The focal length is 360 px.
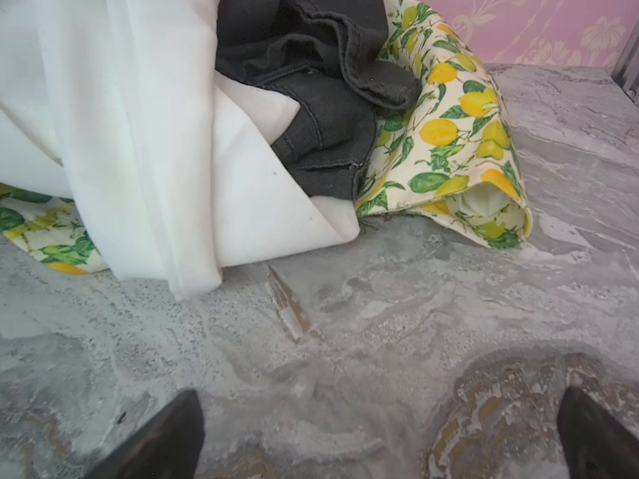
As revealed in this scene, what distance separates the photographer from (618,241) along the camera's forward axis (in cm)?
21.7

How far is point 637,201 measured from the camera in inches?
9.30

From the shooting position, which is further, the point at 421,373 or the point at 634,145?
the point at 634,145

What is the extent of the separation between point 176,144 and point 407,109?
0.15 metres

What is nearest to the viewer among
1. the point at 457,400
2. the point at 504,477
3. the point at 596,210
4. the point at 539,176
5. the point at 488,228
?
the point at 504,477

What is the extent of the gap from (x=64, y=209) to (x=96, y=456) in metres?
0.13

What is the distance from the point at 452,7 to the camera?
373 mm

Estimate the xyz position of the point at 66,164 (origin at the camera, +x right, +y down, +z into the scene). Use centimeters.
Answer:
(-11.0, -3.3, 17.9)

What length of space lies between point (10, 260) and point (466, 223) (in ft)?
0.91

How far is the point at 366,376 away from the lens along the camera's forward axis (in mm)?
186

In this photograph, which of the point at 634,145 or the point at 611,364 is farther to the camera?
the point at 634,145

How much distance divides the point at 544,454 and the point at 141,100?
0.778ft

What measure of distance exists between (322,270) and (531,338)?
0.12 m

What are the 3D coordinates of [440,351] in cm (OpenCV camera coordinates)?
(6.5, 5.5, 18.8)

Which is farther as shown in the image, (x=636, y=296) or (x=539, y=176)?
(x=539, y=176)

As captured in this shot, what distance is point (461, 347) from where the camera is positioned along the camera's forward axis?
18.8 cm

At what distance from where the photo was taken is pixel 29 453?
0.18m

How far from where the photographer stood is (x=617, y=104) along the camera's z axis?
314 millimetres

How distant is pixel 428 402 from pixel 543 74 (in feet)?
1.21

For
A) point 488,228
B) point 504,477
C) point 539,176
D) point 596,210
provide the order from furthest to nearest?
1. point 539,176
2. point 596,210
3. point 488,228
4. point 504,477

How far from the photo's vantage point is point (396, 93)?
0.781 ft

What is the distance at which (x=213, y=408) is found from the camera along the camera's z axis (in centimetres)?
18.7

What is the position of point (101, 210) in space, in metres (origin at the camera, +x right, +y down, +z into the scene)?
(-0.096, -0.013, 0.181)
